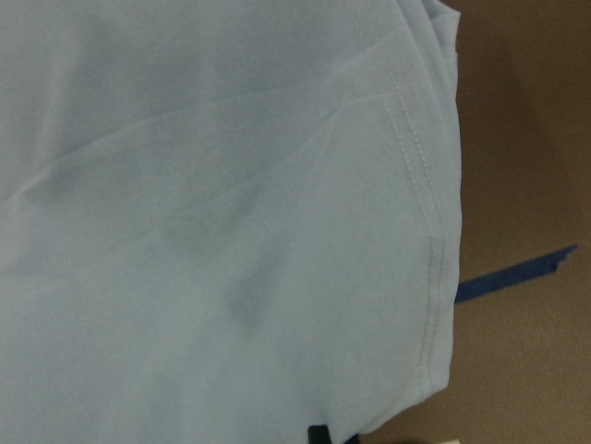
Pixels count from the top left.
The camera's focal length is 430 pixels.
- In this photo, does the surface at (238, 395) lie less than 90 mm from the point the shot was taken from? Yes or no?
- no
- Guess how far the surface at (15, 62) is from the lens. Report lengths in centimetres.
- 22.7 cm
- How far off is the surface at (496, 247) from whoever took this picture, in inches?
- 8.4 in
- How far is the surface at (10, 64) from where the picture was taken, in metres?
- 0.227 m
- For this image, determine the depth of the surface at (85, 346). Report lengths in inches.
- 9.0 in
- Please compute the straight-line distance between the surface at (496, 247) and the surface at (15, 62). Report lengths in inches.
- 10.6 in
